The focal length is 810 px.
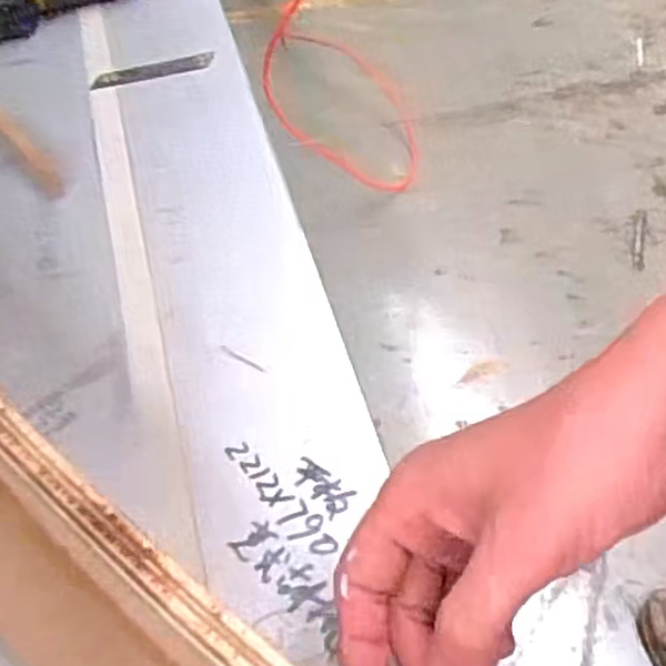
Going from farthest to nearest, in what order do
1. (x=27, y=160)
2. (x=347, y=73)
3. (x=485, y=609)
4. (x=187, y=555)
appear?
(x=347, y=73) > (x=27, y=160) > (x=187, y=555) > (x=485, y=609)

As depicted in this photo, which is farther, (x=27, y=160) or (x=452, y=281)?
(x=452, y=281)

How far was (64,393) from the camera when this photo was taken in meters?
0.457

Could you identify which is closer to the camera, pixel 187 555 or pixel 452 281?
pixel 187 555

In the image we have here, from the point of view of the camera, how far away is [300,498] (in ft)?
1.343

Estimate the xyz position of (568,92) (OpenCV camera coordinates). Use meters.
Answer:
(0.575, -0.586, 1.969)

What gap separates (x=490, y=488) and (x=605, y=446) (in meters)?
0.037

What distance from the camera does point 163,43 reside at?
66.8cm

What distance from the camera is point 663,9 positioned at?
2142mm

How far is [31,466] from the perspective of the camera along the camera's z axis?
31.4 cm

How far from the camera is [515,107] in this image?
6.319 ft

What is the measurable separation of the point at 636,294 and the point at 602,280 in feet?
0.229

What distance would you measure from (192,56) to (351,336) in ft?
2.995

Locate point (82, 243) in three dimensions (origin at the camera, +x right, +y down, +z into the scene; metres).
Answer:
(-0.162, -0.058, 0.527)

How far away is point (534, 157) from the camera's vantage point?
71.32 inches

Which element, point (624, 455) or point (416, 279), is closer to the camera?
point (624, 455)

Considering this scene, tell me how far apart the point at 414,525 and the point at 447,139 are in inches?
64.87

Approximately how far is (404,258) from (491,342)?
252mm

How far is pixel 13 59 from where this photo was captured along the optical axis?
0.646m

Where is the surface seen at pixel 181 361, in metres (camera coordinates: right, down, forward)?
(-0.087, 0.016, 0.468)

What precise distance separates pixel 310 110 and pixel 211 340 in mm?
1378

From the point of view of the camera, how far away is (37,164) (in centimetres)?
56.7

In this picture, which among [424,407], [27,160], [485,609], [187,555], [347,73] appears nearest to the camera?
[485,609]
